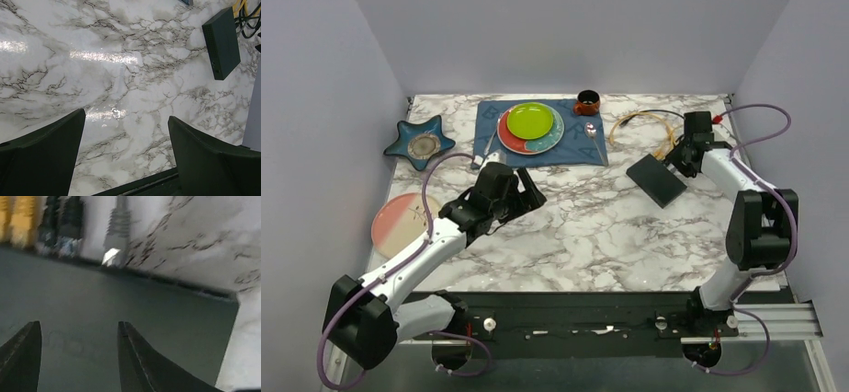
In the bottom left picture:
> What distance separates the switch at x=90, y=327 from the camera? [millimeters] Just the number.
205
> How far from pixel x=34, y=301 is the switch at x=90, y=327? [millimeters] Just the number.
37
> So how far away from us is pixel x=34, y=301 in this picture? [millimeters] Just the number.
208
